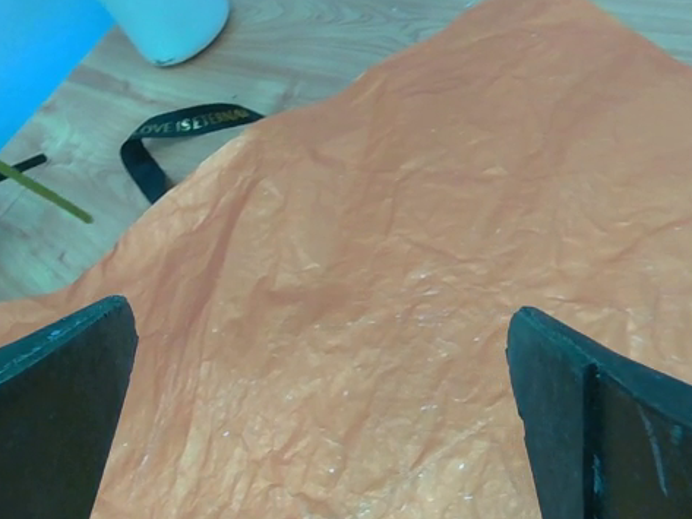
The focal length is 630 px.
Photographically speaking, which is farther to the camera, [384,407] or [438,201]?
[438,201]

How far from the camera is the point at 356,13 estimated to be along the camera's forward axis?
1.725 ft

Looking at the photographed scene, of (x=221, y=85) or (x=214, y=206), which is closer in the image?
(x=214, y=206)

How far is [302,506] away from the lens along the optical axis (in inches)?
12.47

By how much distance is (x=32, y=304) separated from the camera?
465mm

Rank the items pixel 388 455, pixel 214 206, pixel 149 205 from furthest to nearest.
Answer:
pixel 149 205 > pixel 214 206 > pixel 388 455

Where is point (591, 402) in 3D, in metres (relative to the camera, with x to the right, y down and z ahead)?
(0.038, 0.022, 0.097)

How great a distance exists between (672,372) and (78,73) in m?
0.65

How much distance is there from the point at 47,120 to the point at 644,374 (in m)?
0.68

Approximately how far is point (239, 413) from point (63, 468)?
250 millimetres

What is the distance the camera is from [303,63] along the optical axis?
51.9 cm

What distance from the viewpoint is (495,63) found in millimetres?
425

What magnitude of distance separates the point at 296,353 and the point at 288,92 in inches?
9.37

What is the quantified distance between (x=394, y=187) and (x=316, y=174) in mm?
58

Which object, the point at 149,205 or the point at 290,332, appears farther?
the point at 149,205

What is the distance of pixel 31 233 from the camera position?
21.79 inches

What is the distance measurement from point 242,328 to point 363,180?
124 mm

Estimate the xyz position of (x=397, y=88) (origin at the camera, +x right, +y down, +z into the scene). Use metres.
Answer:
(0.037, -0.123, 0.449)

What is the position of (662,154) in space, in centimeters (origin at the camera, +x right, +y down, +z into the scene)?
(17.2, -5.7, 34.0)

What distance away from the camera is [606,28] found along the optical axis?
15.86 inches

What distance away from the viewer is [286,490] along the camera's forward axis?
325mm

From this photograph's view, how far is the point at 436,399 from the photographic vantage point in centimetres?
31.7

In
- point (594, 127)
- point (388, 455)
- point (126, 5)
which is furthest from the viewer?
point (126, 5)
